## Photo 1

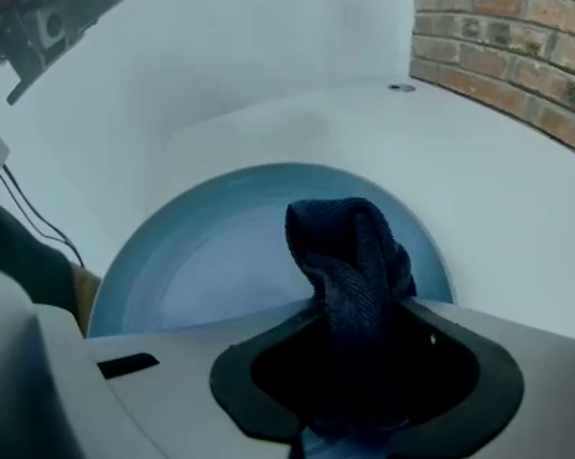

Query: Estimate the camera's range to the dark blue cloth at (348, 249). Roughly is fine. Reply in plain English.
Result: The camera is separated from the dark blue cloth at (348, 249) by 4 inches.
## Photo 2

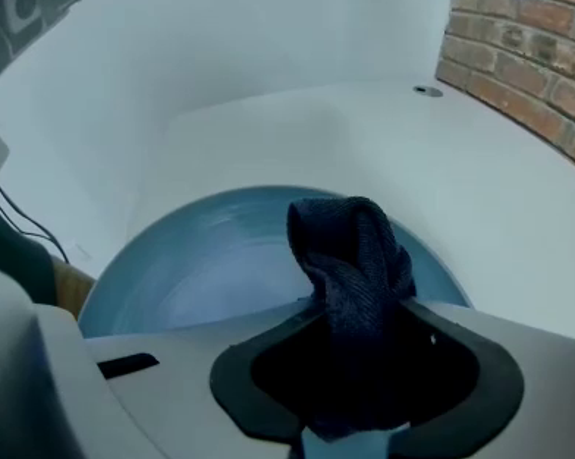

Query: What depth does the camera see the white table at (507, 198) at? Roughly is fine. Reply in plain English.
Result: The z-distance from the camera to the white table at (507, 198) is 6 inches.
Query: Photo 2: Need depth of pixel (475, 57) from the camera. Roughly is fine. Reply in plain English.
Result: Relative to the camera, pixel (475, 57) sits at a depth of 10 inches.
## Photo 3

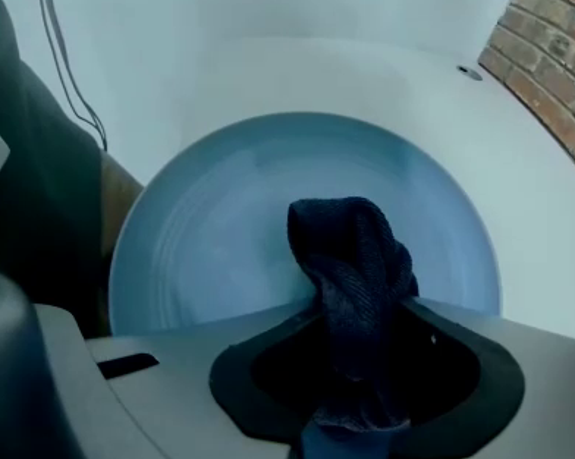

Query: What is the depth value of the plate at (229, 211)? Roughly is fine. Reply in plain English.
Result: From where the picture was taken, the plate at (229, 211) is about 7 inches away.
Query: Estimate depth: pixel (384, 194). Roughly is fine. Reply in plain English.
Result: The photo places pixel (384, 194) at a depth of 6 inches.
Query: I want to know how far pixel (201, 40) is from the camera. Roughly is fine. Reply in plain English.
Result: The depth of pixel (201, 40) is 14 inches.
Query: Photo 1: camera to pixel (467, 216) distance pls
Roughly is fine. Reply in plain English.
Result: The camera depth at pixel (467, 216) is 6 inches.
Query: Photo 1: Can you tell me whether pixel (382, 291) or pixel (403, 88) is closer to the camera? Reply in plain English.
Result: When pixel (382, 291) and pixel (403, 88) are compared by distance to the camera, the closer is pixel (382, 291).
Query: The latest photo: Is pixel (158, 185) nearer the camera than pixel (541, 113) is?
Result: yes
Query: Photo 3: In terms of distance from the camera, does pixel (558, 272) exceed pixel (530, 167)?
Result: no
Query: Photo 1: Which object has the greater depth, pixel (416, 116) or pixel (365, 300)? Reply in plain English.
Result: Checking pixel (416, 116) against pixel (365, 300), the farther from the camera turns out to be pixel (416, 116).
